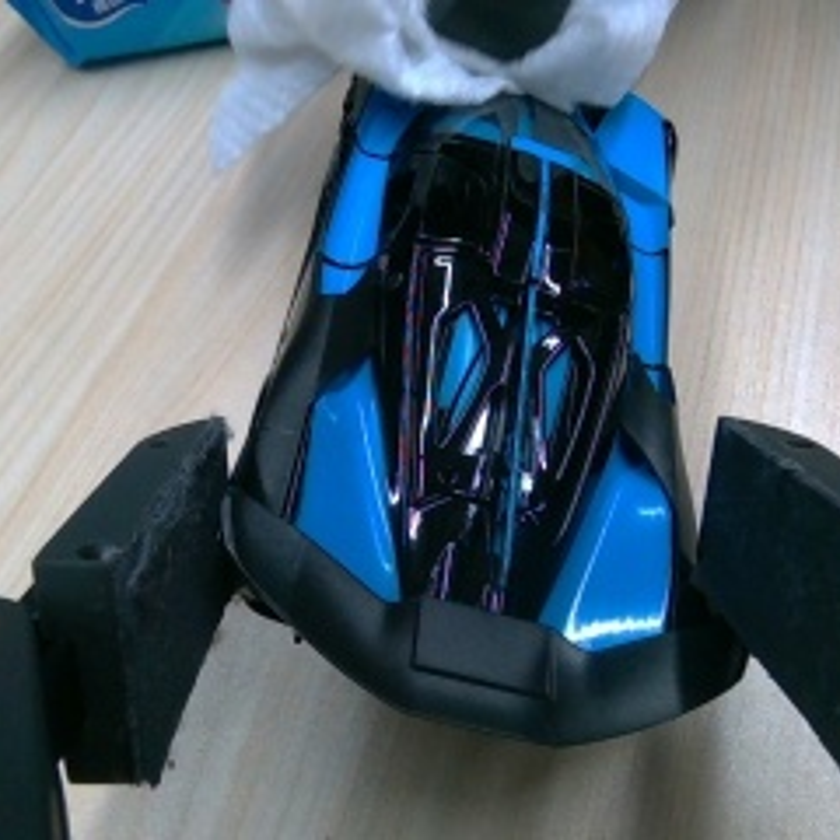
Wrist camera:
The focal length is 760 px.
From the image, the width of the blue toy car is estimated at 57 millimetres.
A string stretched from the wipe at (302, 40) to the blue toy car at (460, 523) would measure 94 millimetres.
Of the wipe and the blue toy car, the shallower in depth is the blue toy car.
